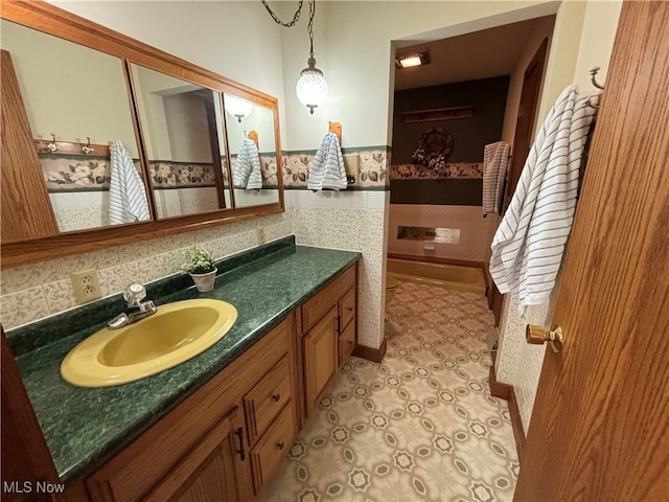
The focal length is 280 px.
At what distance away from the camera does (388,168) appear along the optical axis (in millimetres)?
1661

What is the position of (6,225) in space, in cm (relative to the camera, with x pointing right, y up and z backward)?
(-90, 7, -76)

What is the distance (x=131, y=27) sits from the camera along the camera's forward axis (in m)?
0.99

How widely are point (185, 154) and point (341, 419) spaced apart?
160cm

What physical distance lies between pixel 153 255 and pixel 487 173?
88.8 inches

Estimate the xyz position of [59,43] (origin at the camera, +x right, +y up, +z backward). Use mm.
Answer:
(-832, 627, -833)

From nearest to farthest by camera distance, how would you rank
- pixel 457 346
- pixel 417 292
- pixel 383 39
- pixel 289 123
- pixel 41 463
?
pixel 41 463 → pixel 383 39 → pixel 289 123 → pixel 457 346 → pixel 417 292

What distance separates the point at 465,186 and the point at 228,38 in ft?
9.79

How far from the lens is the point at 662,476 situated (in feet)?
1.22

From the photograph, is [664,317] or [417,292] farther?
[417,292]

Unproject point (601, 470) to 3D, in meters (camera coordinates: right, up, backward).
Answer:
(0.48, -0.40, -0.50)

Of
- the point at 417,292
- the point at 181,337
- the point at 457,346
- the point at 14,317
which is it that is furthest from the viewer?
the point at 417,292

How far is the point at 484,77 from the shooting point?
121 inches

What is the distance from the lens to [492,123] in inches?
125

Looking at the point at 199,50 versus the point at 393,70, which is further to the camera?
the point at 393,70

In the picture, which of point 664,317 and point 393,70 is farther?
point 393,70

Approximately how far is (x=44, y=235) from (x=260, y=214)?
0.95 metres

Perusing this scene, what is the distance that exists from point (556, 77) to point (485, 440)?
5.75 ft

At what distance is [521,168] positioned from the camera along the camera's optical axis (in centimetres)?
196

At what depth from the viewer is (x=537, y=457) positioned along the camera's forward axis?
30.9 inches

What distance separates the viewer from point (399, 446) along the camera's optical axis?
4.61 ft

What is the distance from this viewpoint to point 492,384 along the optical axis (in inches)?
67.2

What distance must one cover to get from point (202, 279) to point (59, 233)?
19.1 inches
